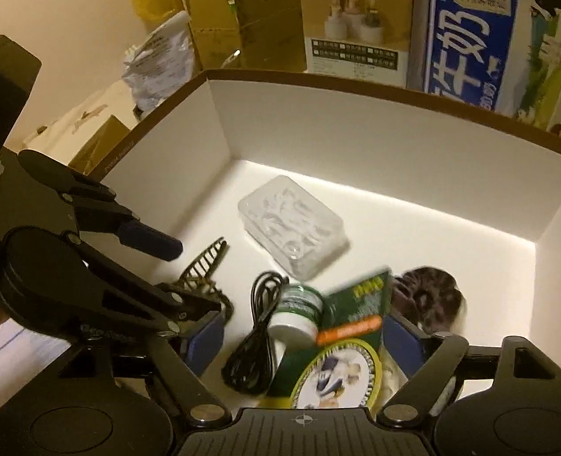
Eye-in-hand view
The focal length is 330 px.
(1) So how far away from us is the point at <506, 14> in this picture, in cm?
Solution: I'd say 18.7 cm.
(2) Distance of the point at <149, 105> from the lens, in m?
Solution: The camera is 0.952 m from the point at <149, 105>.
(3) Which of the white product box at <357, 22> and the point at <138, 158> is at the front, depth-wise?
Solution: Should be the point at <138, 158>.
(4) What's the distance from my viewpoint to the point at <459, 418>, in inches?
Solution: Roughly 1.9 in.
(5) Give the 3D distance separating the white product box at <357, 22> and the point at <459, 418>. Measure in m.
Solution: Just about 0.375 m.
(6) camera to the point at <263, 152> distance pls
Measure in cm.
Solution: I'd say 33.5 cm.
